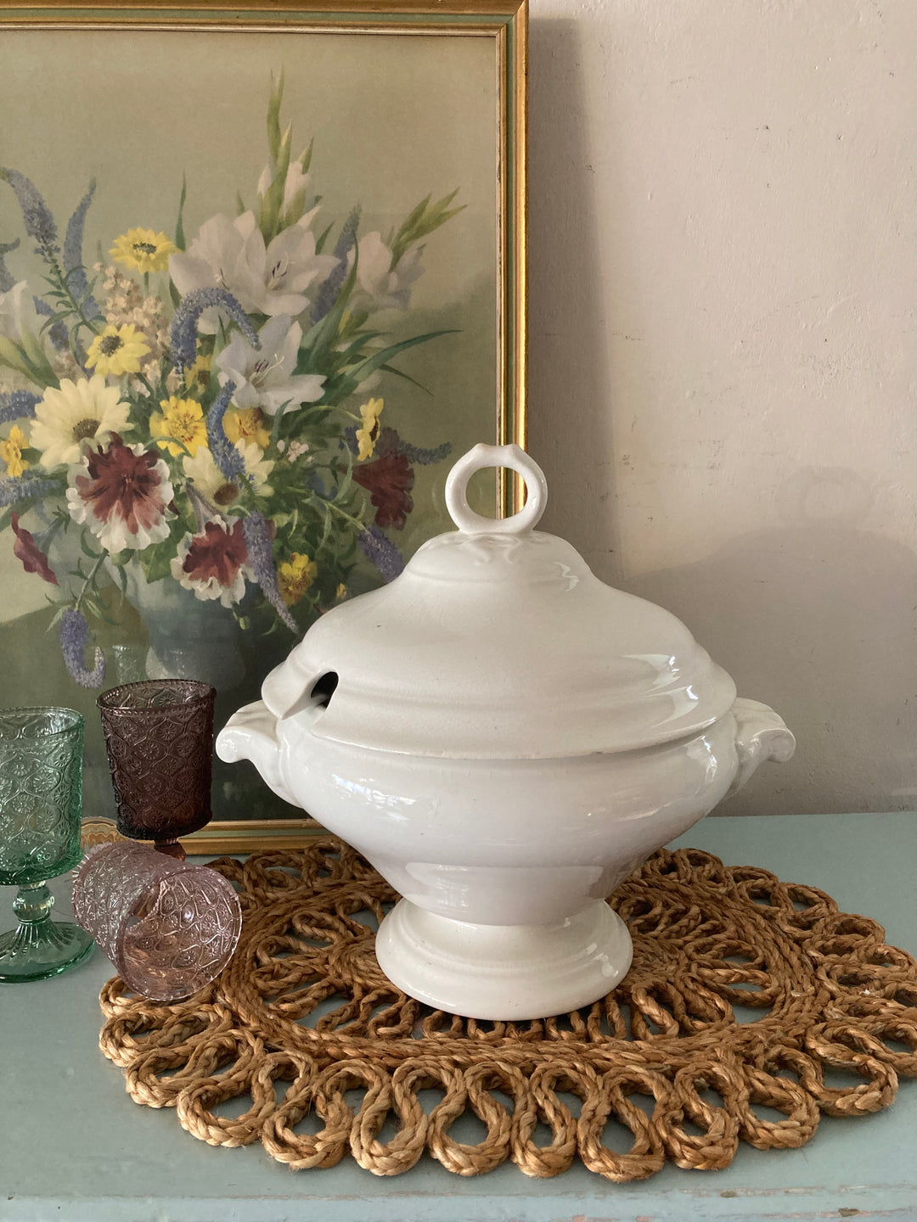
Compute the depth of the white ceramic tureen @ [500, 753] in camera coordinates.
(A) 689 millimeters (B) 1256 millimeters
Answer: A
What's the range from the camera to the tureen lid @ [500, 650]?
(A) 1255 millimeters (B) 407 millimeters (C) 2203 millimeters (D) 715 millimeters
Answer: D
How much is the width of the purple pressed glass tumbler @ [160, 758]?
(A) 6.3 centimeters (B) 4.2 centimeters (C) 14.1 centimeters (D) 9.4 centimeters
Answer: A
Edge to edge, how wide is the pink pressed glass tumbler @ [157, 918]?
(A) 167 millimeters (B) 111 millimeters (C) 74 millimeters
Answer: C
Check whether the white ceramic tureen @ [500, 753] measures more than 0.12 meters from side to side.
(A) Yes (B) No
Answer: A
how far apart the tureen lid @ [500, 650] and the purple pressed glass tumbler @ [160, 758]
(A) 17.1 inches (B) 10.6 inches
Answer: B
